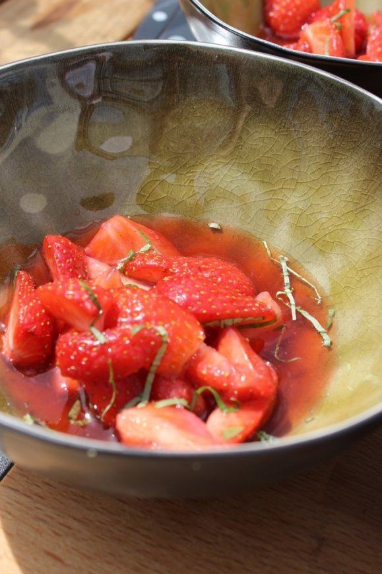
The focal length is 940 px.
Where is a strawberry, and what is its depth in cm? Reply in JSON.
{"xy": [187, 267], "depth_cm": 27.0}
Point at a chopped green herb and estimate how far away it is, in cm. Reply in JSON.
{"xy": [154, 363], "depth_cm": 23.6}
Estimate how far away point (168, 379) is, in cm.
23.9
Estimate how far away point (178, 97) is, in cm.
29.7
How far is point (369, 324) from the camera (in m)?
0.26
